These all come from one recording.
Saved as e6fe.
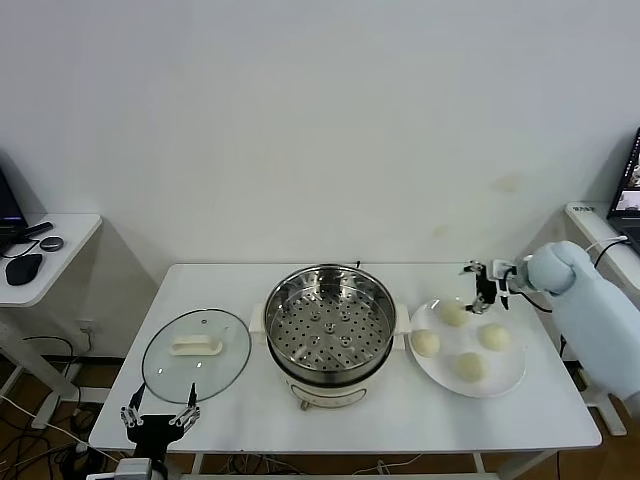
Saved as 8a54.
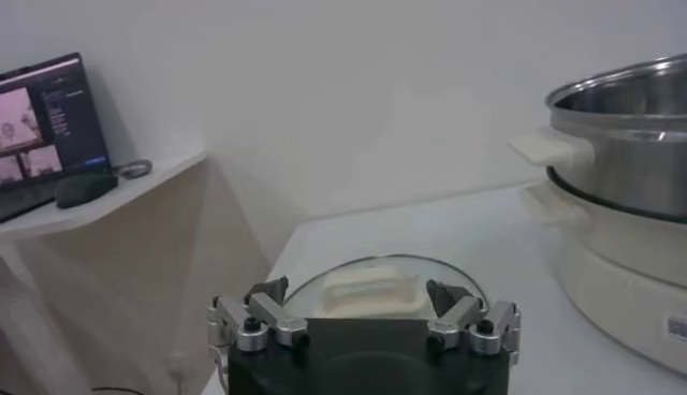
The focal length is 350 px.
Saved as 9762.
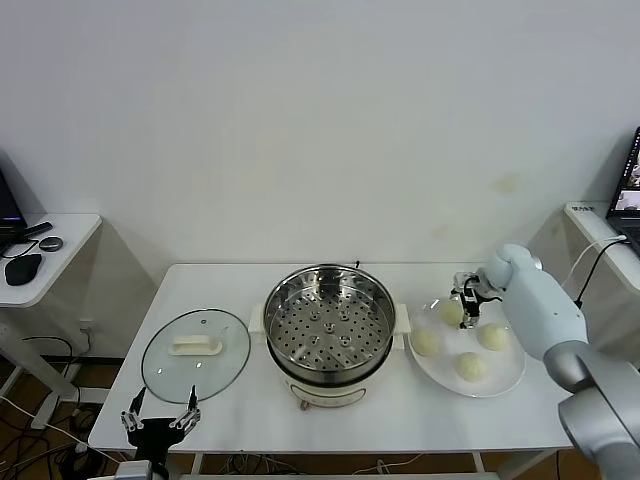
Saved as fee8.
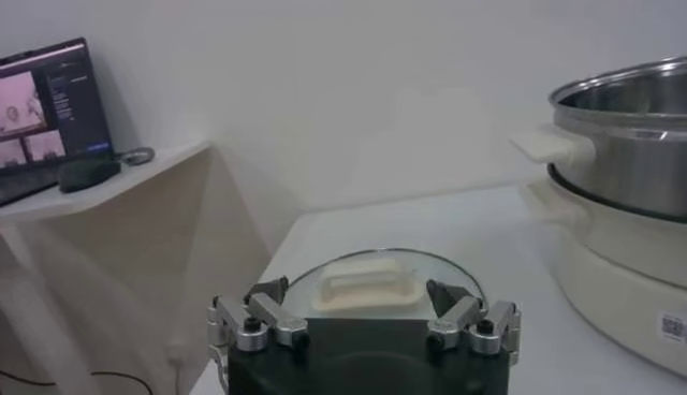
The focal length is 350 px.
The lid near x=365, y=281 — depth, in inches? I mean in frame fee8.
Somewhere near 16.8in.

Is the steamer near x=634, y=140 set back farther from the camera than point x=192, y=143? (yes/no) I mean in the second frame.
No

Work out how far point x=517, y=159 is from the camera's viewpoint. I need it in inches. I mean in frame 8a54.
Its depth is about 27.3in.

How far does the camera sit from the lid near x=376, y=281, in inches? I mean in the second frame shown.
Close to 16.5in.

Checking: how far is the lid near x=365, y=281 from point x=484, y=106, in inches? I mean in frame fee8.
I get 17.6in.

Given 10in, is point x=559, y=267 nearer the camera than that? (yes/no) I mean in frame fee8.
No

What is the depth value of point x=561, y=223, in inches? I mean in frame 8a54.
12.1in, roughly.

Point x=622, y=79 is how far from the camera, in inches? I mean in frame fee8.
I'd estimate 15.1in.

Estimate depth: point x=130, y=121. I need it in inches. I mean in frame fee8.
About 32.8in.

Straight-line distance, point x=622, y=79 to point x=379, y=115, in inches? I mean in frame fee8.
16.1in

